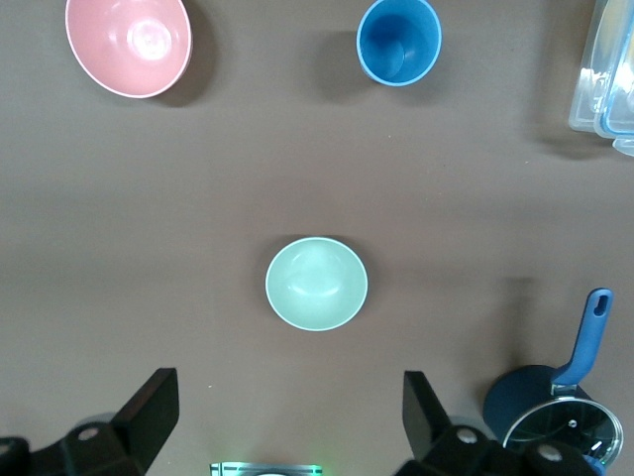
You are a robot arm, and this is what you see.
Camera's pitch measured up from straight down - 17°
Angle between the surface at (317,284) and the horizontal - 12°
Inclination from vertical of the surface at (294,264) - 72°
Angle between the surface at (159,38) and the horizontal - 3°
